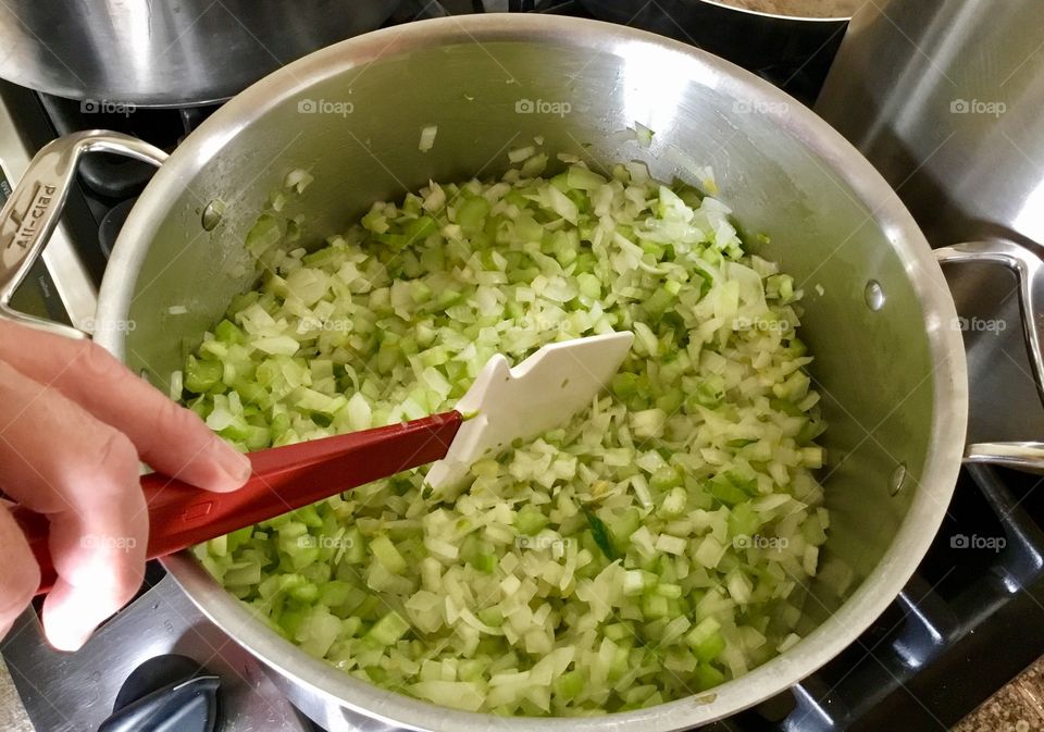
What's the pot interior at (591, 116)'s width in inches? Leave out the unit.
10.8
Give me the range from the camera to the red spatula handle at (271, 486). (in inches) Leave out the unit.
15.4
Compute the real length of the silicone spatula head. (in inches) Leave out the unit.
3.4
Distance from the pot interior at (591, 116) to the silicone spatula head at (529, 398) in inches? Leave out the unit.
4.6
